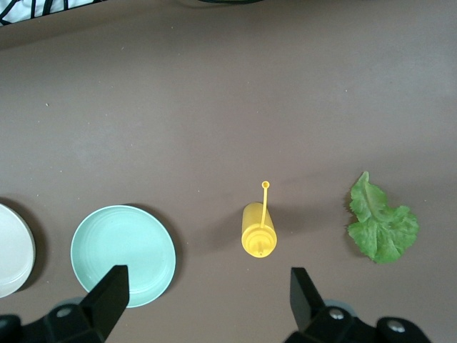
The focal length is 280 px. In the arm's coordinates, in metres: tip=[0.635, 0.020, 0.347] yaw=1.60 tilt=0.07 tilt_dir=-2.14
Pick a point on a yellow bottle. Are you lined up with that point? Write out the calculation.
Yellow bottle: at (259, 239)
Spot straight below the gripper: (234, 190)
Gap right in the picture ≈ 0.038 m
Gap up in the picture ≈ -0.043 m
Picture right, in the arm's axes = (cos(yaw), sin(yaw)) = (cos(1.60), sin(1.60)) = (-0.029, 1.000)
Picture up, in the arm's axes = (-sin(yaw), cos(yaw)) = (-1.000, -0.029)
Move = gap right * picture right + gap up * picture up = 0.038 * (-0.029, 1.000) + (-0.043) * (-1.000, -0.029) = (0.042, 0.039) m
Target = tip + move = (0.635, 0.020) + (0.042, 0.039) = (0.677, 0.059) m
Distance to move = sqrt(0.042^2 + 0.039^2) = 0.057 m
Lined up (within 0.02 m)? 0.057 >= 0.02, so no
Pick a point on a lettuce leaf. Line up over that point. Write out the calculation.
Lettuce leaf: at (386, 230)
Spot straight below the gripper: (234, 190)
Gap right in the picture ≈ 0.274 m
Gap up in the picture ≈ -0.074 m
Picture right, in the arm's axes = (cos(yaw), sin(yaw)) = (cos(1.60), sin(1.60)) = (-0.029, 1.000)
Picture up, in the arm's axes = (-sin(yaw), cos(yaw)) = (-1.000, -0.029)
Move = gap right * picture right + gap up * picture up = 0.274 * (-0.029, 1.000) + (-0.074) * (-1.000, -0.029) = (0.066, 0.276) m
Target = tip + move = (0.635, 0.020) + (0.066, 0.276) = (0.701, 0.296) m
Distance to move = sqrt(0.066^2 + 0.276^2) = 0.284 m
Already lined up (within 0.02 m)? 0.284 >= 0.02, so no
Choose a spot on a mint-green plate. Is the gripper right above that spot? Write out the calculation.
Mint-green plate: at (119, 234)
Spot straight below the gripper: (234, 190)
Gap right in the picture ≈ -0.221 m
Gap up in the picture ≈ -0.081 m
Picture right, in the arm's axes = (cos(yaw), sin(yaw)) = (cos(1.60), sin(1.60)) = (-0.029, 1.000)
Picture up, in the arm's axes = (-sin(yaw), cos(yaw)) = (-1.000, -0.029)
Move = gap right * picture right + gap up * picture up = -0.221 * (-0.029, 1.000) + (-0.081) * (-1.000, -0.029) = (0.087, -0.219) m
Target = tip + move = (0.635, 0.020) + (0.087, -0.219) = (0.722, -0.199) m
Distance to move = sqrt(0.087^2 + (-0.219)^2) = 0.236 m
Lined up (within 0.02 m)? 0.236 >= 0.02, so no
